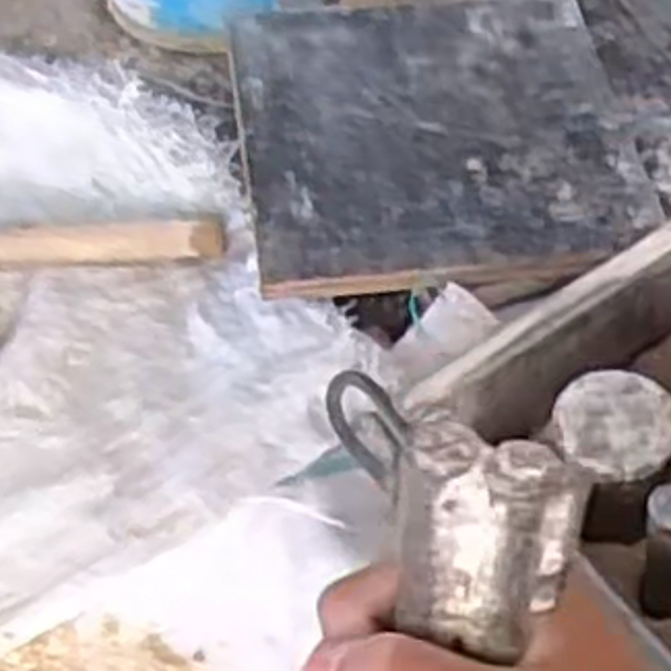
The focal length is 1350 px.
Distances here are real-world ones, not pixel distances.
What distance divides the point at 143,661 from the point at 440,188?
0.321 metres

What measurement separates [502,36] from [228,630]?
435mm

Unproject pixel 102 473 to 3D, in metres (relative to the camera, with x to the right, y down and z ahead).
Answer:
(-0.127, 0.075, 0.754)

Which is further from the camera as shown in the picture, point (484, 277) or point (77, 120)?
point (77, 120)

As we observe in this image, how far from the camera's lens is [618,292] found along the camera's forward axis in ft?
2.194

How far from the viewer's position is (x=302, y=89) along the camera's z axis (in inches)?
33.97

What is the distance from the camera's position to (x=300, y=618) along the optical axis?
0.710 m

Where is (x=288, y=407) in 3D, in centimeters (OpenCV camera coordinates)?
(-2.6, 3.9, 75.3)

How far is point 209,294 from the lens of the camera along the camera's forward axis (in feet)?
2.805

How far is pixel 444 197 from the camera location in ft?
2.665

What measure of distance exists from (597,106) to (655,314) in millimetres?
225

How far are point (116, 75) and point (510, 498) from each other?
2.317ft

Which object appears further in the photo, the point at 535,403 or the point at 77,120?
the point at 77,120

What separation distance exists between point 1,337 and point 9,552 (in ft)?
0.533

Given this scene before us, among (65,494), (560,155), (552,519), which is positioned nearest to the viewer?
(552,519)

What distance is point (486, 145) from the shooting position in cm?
83.7

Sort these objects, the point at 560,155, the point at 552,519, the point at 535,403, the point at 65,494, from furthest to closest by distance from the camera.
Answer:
the point at 560,155, the point at 65,494, the point at 535,403, the point at 552,519

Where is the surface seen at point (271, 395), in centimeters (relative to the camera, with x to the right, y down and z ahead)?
(-3.5, 3.3, 76.2)

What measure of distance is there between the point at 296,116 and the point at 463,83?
0.365 feet

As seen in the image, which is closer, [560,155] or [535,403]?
[535,403]

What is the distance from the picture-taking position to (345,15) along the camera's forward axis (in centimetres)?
89.8

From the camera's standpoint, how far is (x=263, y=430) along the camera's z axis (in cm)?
74.9

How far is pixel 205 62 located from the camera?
100.7cm
